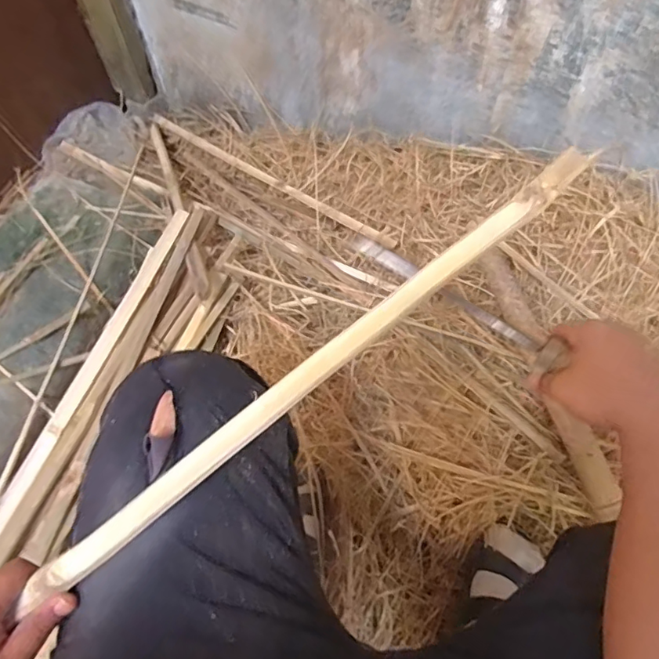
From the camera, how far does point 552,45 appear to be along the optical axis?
71.6cm

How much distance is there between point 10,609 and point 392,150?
0.873m

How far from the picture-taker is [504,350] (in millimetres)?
794

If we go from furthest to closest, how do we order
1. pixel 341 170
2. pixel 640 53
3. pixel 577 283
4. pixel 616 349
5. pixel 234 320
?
pixel 341 170, pixel 234 320, pixel 577 283, pixel 640 53, pixel 616 349

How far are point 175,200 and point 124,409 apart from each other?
0.678 meters

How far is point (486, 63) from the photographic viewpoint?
2.597 ft

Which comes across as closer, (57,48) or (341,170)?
(341,170)

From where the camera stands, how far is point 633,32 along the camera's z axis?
651mm

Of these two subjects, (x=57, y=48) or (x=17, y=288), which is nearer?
(x=17, y=288)

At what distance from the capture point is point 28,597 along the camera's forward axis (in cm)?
41.2

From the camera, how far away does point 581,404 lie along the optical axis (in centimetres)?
39.5

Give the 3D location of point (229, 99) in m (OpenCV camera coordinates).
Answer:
(-0.227, -0.527, 1.181)

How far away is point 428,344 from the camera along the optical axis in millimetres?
816

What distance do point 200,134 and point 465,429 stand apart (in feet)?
3.042

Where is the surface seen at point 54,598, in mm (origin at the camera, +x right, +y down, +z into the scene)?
(-210, 205, 411)

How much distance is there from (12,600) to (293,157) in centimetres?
91.0

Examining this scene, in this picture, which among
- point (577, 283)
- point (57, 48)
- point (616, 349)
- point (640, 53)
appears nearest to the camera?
point (616, 349)

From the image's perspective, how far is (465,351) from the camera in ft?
2.595

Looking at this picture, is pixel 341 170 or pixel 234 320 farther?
pixel 341 170

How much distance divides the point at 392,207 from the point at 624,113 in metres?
0.395

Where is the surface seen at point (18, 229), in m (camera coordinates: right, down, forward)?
(-0.605, -0.194, 1.025)

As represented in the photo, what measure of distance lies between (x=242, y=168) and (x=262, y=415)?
847 millimetres

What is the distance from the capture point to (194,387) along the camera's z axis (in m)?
0.473
